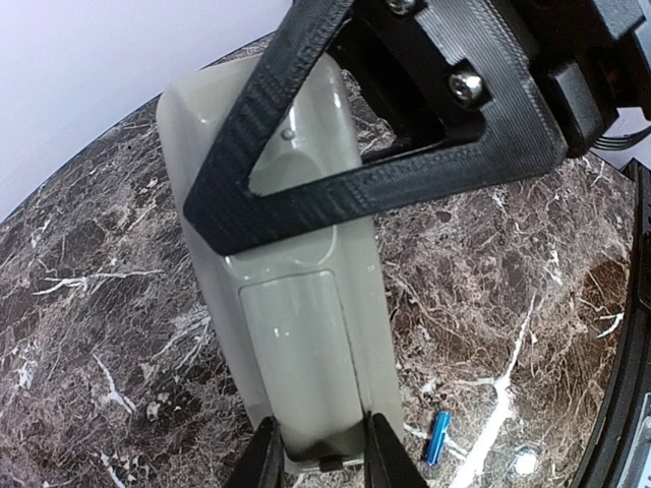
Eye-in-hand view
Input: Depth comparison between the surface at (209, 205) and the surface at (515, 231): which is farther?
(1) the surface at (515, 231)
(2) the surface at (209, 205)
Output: (1)
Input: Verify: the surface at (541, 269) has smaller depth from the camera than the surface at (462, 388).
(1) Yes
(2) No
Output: (2)
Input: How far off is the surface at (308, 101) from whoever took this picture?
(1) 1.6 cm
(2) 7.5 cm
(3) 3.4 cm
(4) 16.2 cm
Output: (2)
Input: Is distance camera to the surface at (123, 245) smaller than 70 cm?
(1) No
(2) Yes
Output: (2)
